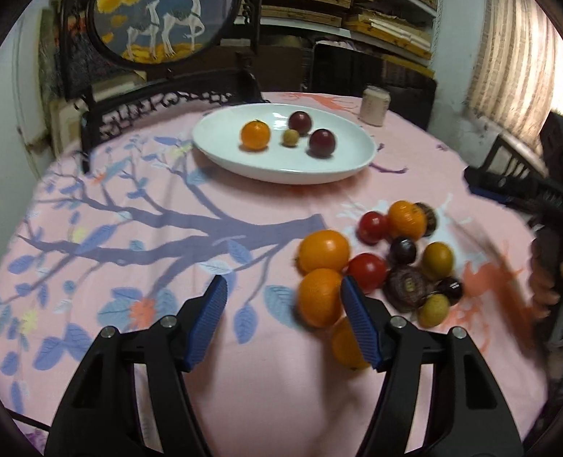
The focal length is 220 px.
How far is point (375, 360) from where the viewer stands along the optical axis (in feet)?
0.21

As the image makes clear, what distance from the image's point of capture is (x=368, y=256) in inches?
6.21

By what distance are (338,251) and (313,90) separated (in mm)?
1143

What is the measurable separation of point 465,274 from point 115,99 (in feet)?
1.88

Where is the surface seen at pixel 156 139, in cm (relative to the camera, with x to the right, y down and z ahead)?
(-20.4, -14.3, 30.1)

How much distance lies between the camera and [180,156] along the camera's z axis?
0.27 m

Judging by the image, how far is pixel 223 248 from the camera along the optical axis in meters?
0.18

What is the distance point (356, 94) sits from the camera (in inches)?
42.09

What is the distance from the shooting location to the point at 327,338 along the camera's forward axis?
13.6 centimetres

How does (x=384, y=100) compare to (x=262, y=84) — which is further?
(x=262, y=84)

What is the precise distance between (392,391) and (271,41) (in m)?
1.36

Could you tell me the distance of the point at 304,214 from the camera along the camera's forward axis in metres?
0.22

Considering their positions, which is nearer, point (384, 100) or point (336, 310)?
point (336, 310)

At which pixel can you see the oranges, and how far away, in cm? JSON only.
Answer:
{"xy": [320, 297], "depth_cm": 12.5}

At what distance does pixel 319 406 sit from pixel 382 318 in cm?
7.8

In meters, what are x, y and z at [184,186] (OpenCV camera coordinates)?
(-0.106, -0.045, 0.225)

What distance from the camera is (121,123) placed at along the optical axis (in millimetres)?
303

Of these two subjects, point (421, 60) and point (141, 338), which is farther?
point (421, 60)
